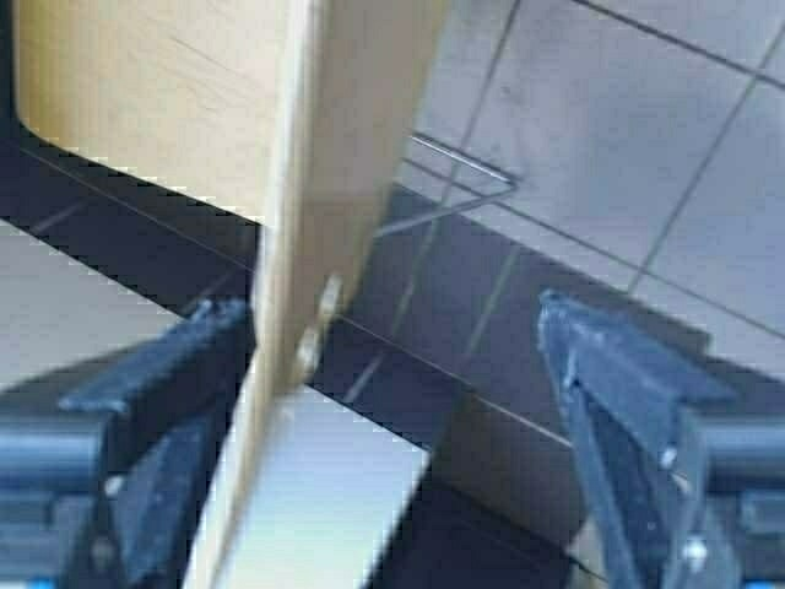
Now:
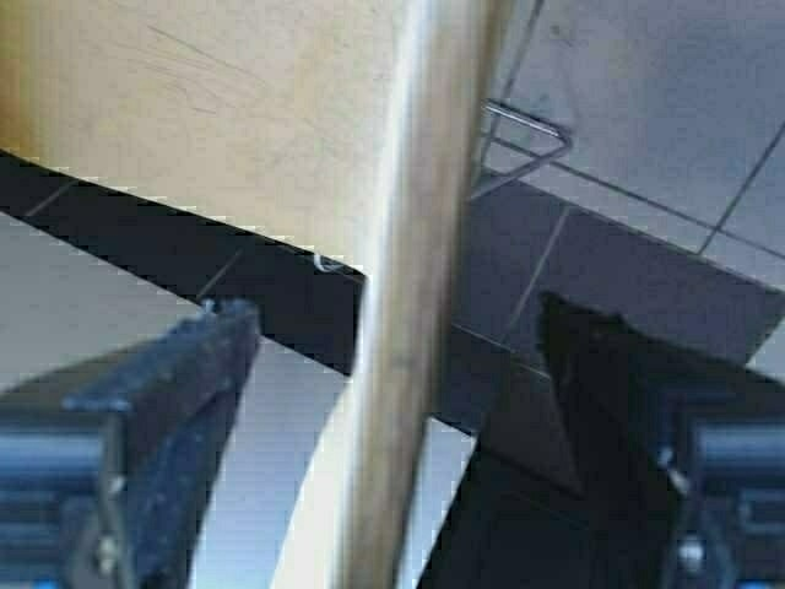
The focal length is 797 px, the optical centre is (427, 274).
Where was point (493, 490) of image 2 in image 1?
[443, 520]
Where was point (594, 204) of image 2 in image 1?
[538, 244]
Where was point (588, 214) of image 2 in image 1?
[530, 252]
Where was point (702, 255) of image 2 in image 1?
[630, 295]
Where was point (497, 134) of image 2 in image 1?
[456, 179]
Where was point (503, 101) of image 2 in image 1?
[463, 150]
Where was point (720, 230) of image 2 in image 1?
[645, 270]
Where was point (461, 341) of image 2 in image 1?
[420, 371]
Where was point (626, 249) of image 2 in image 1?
[566, 287]
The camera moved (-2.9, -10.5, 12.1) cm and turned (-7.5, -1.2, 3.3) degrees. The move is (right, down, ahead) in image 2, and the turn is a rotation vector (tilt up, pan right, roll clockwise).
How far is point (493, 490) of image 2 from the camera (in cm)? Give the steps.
Match in image 1: (443, 520)
Lens distortion: small
Without the rotation = (443, 520) rotated by (7.5, 1.2, -3.3) degrees = (470, 408)
Shift in y = 408 - 490 = -82 px
Pixels from centre = 408 - 274 = 134 px
Depth = (focal length * move down - pixels from centre * move ahead) / shift = (797 * (-10.5) - 134 * 12.1) / (-82) = (-8368.5 - 1621.4) / (-82) = -9989.9 / (-82) = 121.8 cm
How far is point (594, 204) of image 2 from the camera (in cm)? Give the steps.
Match in image 1: (538, 244)
Lens distortion: small
Without the rotation = (538, 244) rotated by (7.5, 1.2, -3.3) degrees = (552, 131)
Shift in y = 131 - 204 = -73 px
Pixels from centre = 131 - 274 = -143 px
Depth = (focal length * move down - pixels from centre * move ahead) / shift = (797 * (-10.5) - (-143) * 12.1) / (-73) = (-8368.5 - (-1730.3)) / (-73) = -6638.2 / (-73) = 90.9 cm
